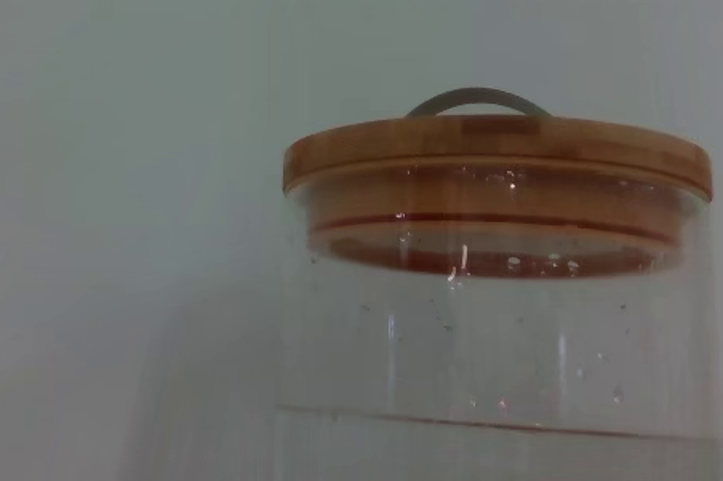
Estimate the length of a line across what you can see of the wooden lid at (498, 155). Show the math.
Physical span: about 13.5 cm
Edges: (287, 150), (709, 160)
Apparent span = sqrt((709 - 287)^2 + (160 - 150)^2) = 422 px
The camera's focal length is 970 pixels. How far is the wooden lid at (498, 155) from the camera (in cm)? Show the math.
Depth = focal length * physical span / apparent span = 970 * 13.5 / 422 = 31.0 cm
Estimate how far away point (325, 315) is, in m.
0.36
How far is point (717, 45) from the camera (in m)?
0.48
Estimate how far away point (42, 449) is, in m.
0.42
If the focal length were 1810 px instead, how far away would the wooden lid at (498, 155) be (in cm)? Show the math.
Depth = focal length * physical span / apparent span = 1810 * 13.5 / 422 = 57.9 cm
